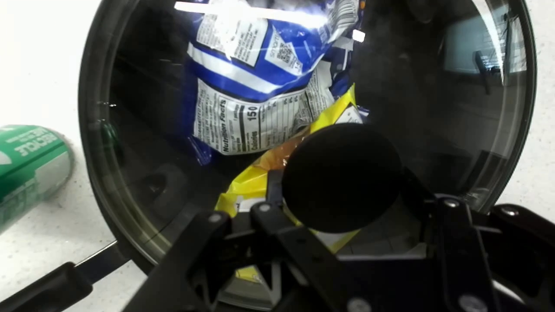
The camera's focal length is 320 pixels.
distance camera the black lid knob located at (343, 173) 151 millimetres
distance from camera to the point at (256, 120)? 203 millimetres
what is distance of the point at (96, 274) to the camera 210 millimetres
